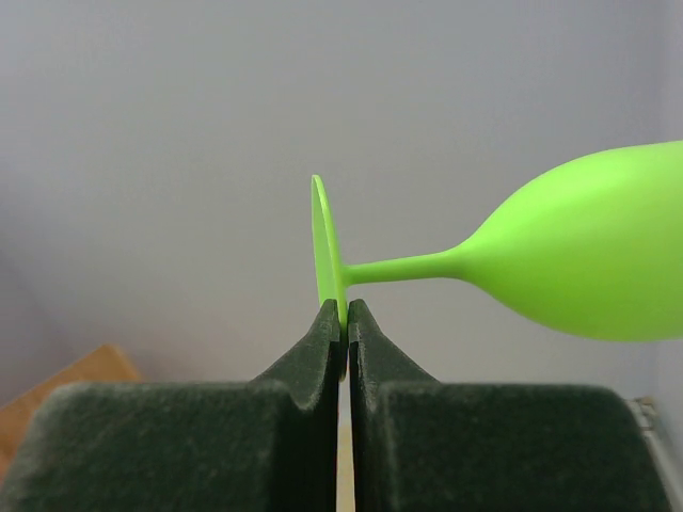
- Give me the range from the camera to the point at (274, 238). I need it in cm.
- Approx. 73.6 cm
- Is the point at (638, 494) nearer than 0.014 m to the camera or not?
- No
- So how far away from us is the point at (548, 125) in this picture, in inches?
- Approx. 22.1 in
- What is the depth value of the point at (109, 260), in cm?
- Approx. 84.3 cm
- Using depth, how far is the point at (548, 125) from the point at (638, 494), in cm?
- Approx. 62.2 cm
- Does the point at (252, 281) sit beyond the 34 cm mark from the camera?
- Yes
